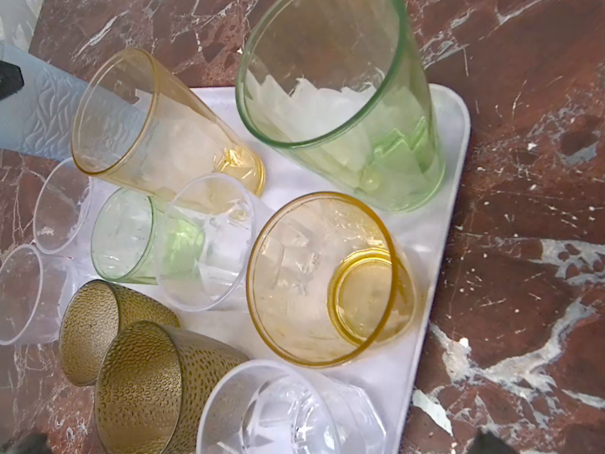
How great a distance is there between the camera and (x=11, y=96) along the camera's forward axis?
0.330 m

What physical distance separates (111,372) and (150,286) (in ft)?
0.450

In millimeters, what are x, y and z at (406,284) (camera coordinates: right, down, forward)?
(49, 26, 212)

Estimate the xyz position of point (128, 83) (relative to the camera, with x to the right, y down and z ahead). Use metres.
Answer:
(-0.122, -0.093, 0.277)

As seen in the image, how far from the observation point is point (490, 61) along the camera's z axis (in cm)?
29.9

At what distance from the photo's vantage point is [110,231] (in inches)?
13.80

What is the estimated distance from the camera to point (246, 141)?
0.386m

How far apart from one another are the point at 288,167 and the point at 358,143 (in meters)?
0.177

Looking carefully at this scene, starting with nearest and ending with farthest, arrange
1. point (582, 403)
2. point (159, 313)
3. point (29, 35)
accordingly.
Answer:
point (582, 403) < point (159, 313) < point (29, 35)

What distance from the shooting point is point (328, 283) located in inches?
11.91

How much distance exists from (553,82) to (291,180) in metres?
0.187

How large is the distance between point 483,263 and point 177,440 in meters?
0.204

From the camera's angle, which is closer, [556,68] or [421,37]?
[556,68]

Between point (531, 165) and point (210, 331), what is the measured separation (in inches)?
10.22

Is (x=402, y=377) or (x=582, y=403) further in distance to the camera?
(x=402, y=377)

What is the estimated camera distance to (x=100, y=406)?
260 mm

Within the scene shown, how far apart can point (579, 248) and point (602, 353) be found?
0.052m

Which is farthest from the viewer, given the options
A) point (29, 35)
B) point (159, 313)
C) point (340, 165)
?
point (29, 35)

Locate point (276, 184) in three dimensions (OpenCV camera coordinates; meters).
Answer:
(-0.025, -0.034, 0.359)

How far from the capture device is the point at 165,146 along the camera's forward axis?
25.4 centimetres

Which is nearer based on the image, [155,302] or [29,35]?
[155,302]

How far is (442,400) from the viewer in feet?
0.865

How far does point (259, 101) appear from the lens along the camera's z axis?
0.690 ft
